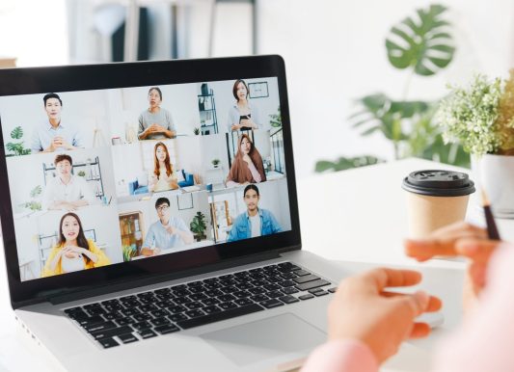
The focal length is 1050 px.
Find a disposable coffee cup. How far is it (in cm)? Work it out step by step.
Pixel: (435, 199)
Opposite edges: (408, 224), (465, 173)
Size in the image = sqrt((465 - 408)^2 + (224 - 173)^2) = 76 px
True size: about 9.0 cm
Distance from the camera = focal length * true size / size in the image = 1050 * 9.0 / 76 = 124.3 cm
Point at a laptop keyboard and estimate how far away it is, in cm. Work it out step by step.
Pixel: (197, 303)
Opposite edges: (77, 324), (328, 281)
Size in the image = sqrt((328 - 77)^2 + (324 - 281)^2) = 255 px
True size: about 25.9 cm
Distance from the camera = focal length * true size / size in the image = 1050 * 25.9 / 255 = 106.6 cm
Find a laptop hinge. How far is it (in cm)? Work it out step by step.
Pixel: (158, 278)
Opposite edges: (48, 301), (278, 254)
Size in the image = sqrt((278 - 48)^2 + (301 - 254)^2) = 235 px
True size: about 24.8 cm
Distance from the camera = focal length * true size / size in the image = 1050 * 24.8 / 235 = 110.8 cm
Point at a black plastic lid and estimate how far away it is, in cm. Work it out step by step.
Pixel: (439, 183)
Opposite edges: (403, 181), (473, 185)
Size in the image = sqrt((473 - 403)^2 + (185 - 181)^2) = 70 px
True size: about 8.4 cm
Distance from the camera = focal length * true size / size in the image = 1050 * 8.4 / 70 = 126.0 cm
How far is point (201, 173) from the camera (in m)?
1.170
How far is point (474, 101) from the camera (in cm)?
131.7
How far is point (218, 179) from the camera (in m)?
1.180
